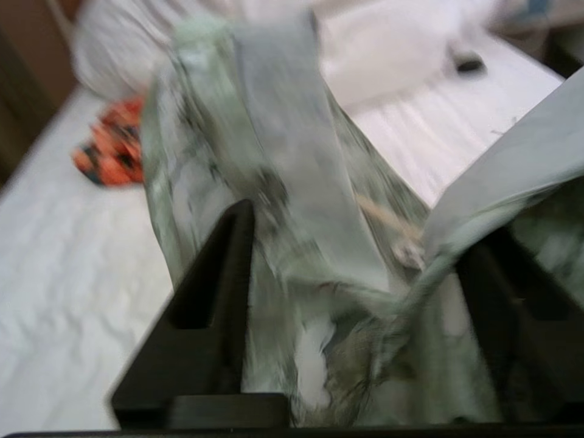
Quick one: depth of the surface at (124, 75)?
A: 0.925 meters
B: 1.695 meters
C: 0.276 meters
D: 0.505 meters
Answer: A
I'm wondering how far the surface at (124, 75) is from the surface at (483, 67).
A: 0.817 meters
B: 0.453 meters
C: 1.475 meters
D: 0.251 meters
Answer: A
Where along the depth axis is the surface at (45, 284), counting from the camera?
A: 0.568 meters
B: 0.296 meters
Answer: A
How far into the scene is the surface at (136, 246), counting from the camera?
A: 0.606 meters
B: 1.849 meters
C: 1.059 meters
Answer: A
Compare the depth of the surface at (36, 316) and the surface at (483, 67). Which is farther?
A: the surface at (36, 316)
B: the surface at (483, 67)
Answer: B
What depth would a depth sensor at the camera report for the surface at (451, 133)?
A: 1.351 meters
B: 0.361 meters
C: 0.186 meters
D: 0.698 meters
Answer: D
